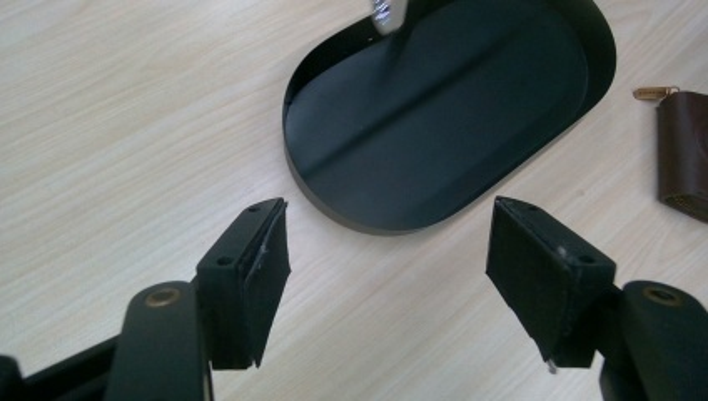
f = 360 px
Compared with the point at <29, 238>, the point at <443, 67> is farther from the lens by 0.076 m.
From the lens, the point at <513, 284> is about 0.091 m away.
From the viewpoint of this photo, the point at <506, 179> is 0.286 m away.
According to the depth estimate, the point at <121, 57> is 0.264 m from the camera.
